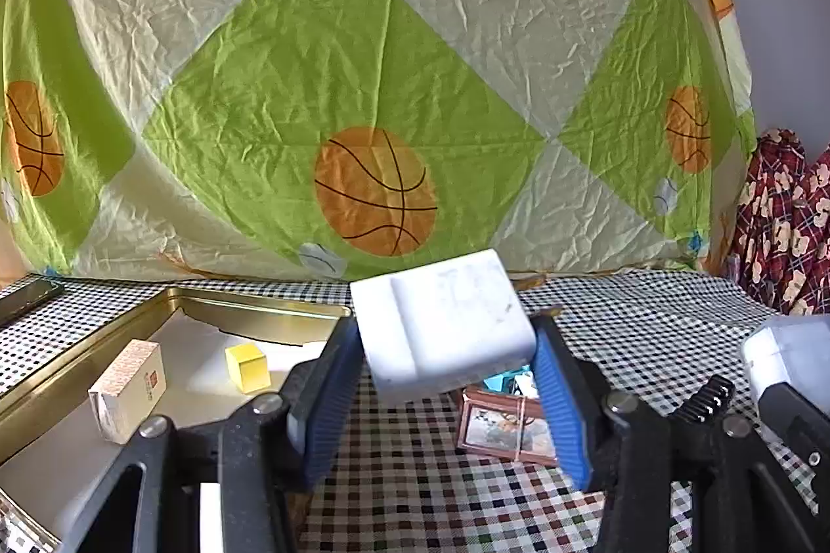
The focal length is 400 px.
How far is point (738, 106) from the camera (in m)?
0.66
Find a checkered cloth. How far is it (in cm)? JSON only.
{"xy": [417, 532], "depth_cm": 16.3}
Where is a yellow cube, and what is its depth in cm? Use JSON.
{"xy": [246, 363], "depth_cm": 25.9}
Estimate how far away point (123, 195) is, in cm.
39.9
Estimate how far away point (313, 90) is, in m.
0.44
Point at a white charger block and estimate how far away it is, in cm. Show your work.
Position in the image: (440, 327)
Opposite edges: (363, 346), (521, 306)
Span in the image = √((521 - 363)² + (346 - 306)²) = 163 px
Actual span ≈ 4.6 cm
Depth = focal length · actual span / span in the image = 400 · 4.6 / 163 = 11.3 cm
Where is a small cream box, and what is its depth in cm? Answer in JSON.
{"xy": [129, 387], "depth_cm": 18.0}
